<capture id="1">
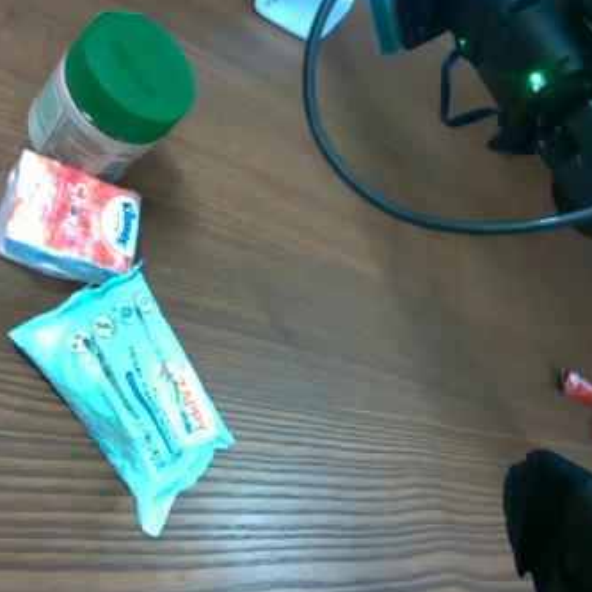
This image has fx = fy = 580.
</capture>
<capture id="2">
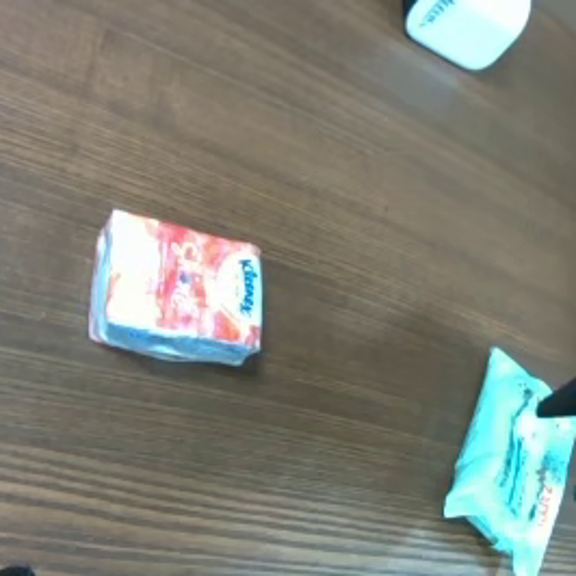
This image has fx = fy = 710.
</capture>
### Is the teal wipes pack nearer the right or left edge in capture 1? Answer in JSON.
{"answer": "left"}

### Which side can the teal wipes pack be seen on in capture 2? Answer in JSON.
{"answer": "right"}

